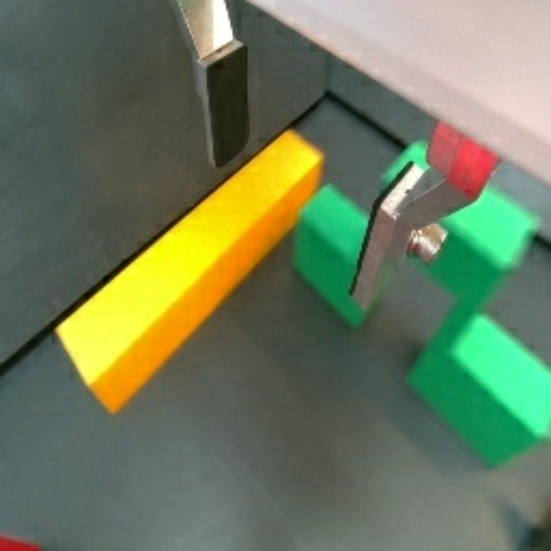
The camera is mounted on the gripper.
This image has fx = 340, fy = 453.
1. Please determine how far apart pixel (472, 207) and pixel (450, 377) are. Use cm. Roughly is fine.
8
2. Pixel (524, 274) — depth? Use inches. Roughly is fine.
10
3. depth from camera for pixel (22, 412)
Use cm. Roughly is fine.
21
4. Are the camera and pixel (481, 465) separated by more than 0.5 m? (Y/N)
N
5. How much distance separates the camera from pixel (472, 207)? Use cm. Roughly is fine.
15
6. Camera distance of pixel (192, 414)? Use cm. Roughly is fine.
21
